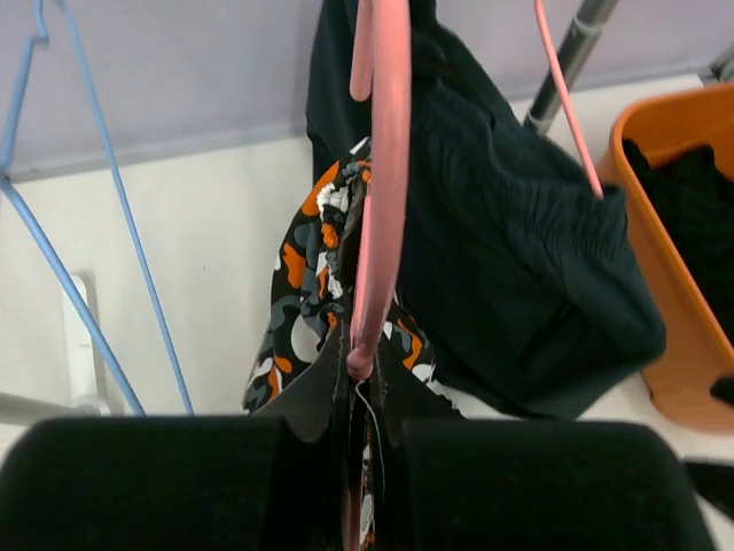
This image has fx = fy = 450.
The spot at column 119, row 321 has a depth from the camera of 55.8 cm.
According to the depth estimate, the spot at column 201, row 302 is 57.1 cm from the camera.
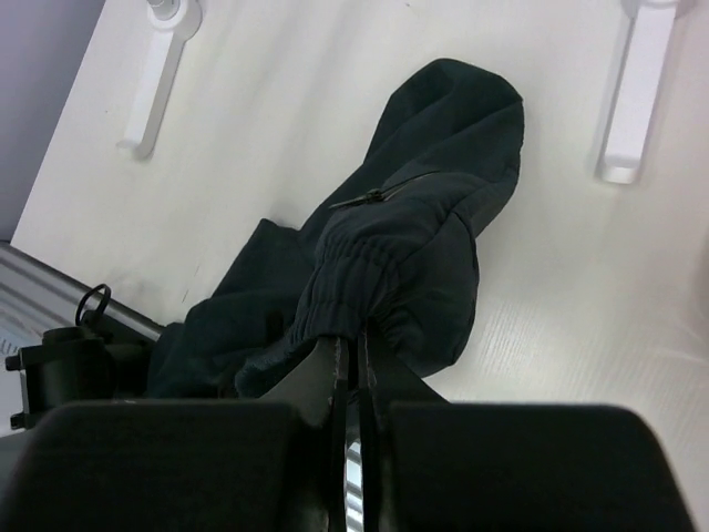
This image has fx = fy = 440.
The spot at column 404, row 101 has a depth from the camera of 43.9 cm.
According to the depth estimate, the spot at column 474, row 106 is 41.0 cm from the camera.
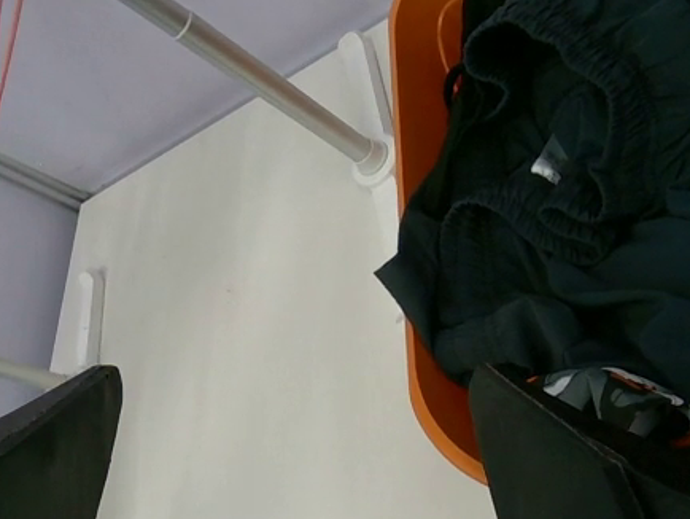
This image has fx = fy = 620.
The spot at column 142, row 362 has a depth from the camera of 77.5 cm.
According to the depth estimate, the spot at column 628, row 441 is 9.6 cm from the camera.
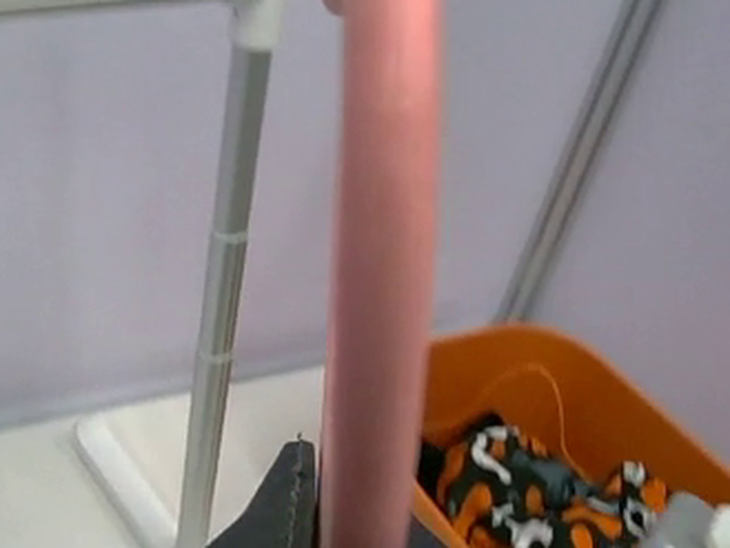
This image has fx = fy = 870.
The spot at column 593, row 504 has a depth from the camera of 60.8 cm.
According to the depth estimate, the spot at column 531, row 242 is 107.7 cm from the camera.
